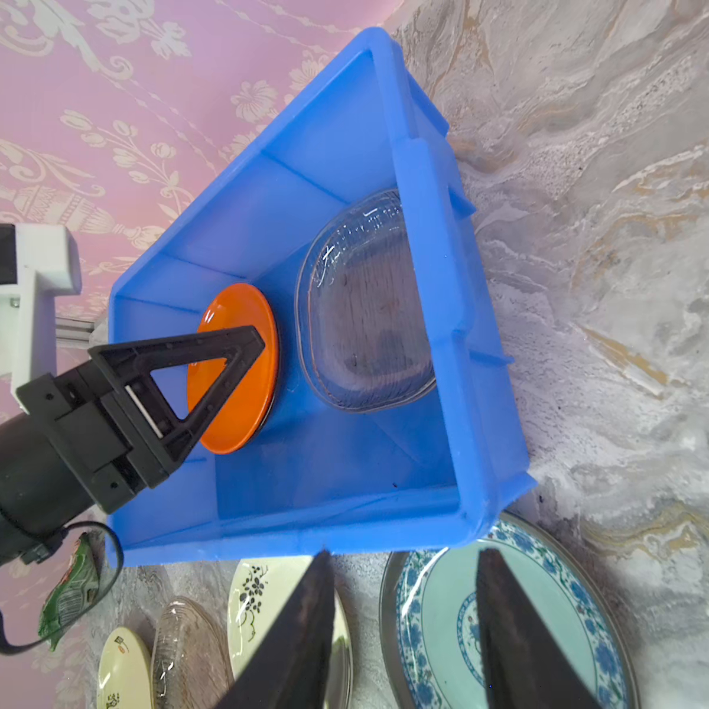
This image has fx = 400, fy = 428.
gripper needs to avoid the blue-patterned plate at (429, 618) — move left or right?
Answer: Left.
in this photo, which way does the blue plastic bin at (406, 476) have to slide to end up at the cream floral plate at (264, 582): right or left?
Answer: Left.
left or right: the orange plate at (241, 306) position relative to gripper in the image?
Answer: Left.
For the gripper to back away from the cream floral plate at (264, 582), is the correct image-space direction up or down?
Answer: Up.
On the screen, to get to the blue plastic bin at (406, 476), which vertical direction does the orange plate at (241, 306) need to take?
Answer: Down.
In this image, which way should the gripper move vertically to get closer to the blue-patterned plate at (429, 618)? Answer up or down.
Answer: Down.
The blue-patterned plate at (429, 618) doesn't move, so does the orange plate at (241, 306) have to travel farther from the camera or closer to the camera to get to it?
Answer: Closer.
